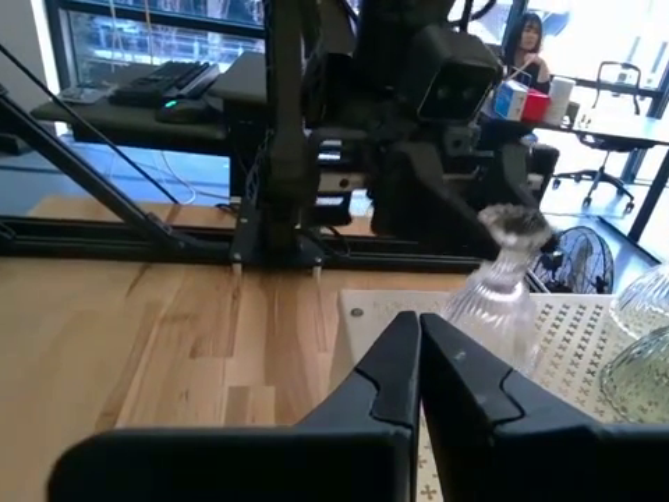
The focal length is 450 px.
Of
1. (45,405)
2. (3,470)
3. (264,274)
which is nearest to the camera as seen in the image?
(3,470)

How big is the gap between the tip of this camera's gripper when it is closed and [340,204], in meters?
0.183

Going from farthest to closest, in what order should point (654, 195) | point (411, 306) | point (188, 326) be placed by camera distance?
point (654, 195) > point (188, 326) > point (411, 306)

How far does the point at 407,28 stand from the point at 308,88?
0.105m

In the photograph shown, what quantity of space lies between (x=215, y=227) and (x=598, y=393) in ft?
1.843

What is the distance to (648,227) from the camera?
3.054 metres

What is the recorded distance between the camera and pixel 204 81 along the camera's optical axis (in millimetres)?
1111

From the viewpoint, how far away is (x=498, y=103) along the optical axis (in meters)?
2.142

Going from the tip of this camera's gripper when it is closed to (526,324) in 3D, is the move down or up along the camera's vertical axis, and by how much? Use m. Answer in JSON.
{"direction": "down", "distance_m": 0.025}

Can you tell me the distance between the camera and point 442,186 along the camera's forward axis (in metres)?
0.239

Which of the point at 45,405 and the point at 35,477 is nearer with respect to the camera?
the point at 35,477

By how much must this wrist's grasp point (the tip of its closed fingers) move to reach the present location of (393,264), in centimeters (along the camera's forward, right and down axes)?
(55.5, 6.6, 0.1)

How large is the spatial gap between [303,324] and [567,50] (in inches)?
144.16

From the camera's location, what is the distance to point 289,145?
0.562m

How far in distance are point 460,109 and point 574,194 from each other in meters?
3.697

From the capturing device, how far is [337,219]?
294 millimetres

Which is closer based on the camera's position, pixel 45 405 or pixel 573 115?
pixel 45 405

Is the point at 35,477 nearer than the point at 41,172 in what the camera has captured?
Yes

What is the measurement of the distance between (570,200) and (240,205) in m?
3.327

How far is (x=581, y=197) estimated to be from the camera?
3.418 meters

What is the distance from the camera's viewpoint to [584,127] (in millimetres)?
2213

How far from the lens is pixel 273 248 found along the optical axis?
2.080ft

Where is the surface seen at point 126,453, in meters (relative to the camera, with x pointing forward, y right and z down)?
(0.036, -0.016, 0.015)

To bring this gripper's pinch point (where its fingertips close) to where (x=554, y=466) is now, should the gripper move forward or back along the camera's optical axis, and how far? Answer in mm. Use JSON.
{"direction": "back", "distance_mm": 67}

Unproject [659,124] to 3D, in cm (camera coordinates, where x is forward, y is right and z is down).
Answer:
(259.6, 202.0, -78.7)

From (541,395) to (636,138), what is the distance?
2.733 m

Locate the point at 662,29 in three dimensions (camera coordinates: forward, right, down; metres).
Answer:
(3.239, 2.548, -1.723)
